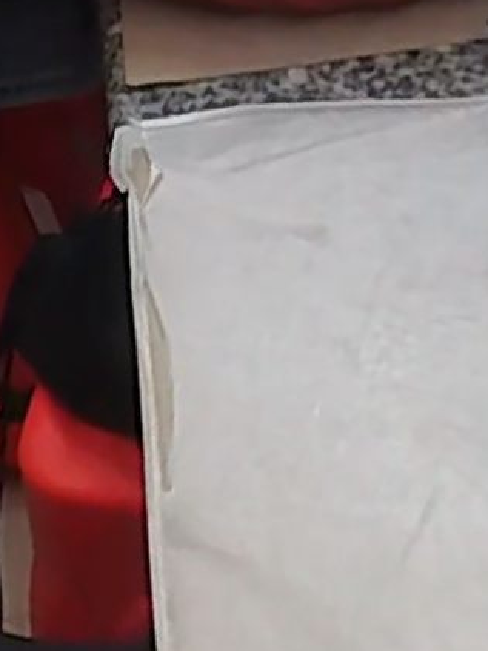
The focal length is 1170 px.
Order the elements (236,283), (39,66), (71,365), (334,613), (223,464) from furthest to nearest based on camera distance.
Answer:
(39,66) > (71,365) > (236,283) > (223,464) > (334,613)

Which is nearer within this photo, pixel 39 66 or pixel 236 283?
pixel 236 283

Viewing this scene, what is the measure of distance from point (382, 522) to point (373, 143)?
5.11 inches

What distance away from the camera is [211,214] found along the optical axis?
337 millimetres

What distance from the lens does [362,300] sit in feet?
1.000

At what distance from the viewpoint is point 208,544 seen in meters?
0.261

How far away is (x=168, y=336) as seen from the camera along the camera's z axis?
0.996 ft

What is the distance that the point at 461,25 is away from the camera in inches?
14.79

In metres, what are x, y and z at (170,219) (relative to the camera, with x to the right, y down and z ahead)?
(-0.021, -0.031, 0.336)

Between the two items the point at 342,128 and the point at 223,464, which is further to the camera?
the point at 342,128

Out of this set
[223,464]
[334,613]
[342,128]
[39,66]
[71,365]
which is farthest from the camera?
[39,66]

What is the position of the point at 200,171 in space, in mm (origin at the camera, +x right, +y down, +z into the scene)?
(-13, -46, 345)

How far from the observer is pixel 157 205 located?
34.0 centimetres

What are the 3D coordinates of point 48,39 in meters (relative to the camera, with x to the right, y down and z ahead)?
(-0.127, -0.186, 0.749)

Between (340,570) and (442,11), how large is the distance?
206mm

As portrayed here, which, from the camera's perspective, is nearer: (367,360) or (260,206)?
(367,360)

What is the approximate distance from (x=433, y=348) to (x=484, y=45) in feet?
0.407

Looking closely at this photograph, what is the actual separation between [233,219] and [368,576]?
0.120 meters

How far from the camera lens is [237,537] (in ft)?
0.855

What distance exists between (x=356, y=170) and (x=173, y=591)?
140 millimetres

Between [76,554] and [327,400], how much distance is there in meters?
0.341

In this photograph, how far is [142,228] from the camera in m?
0.333

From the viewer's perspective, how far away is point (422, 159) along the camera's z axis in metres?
0.339
